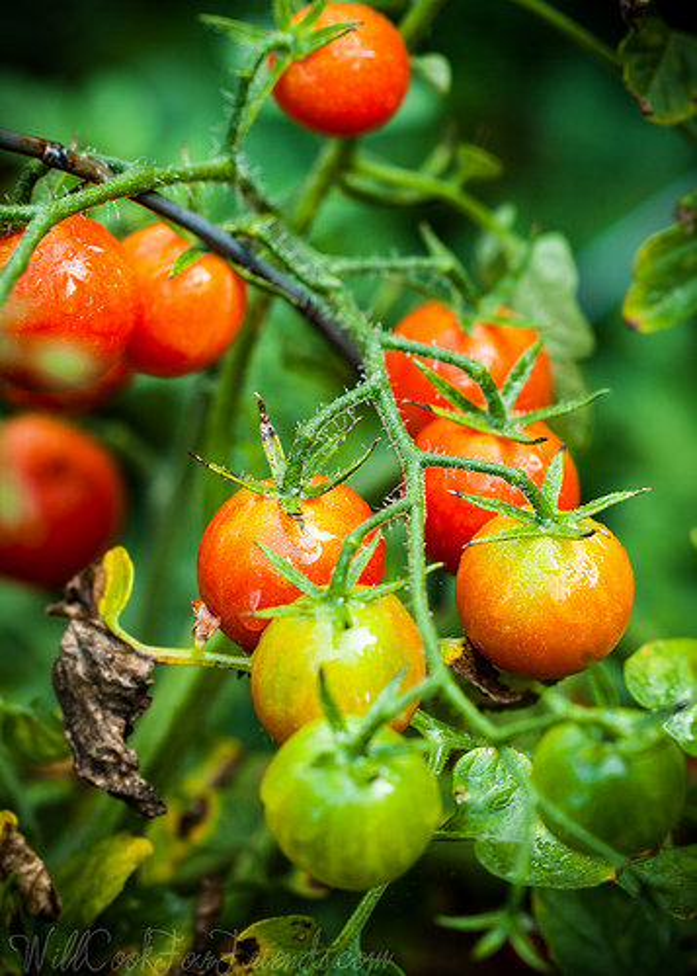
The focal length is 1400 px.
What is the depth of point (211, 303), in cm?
24.1
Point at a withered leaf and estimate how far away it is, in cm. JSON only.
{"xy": [102, 695], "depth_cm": 22.2}
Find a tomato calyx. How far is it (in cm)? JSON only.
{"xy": [539, 504], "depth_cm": 21.0}
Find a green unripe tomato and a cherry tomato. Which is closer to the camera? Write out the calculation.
Green unripe tomato: pixel (350, 807), depth ≈ 17.8 cm
Cherry tomato: pixel (286, 537), depth ≈ 21.3 cm
Depths: 17.8 < 21.3
Closer: green unripe tomato
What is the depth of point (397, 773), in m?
0.18
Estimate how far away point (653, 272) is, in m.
0.29
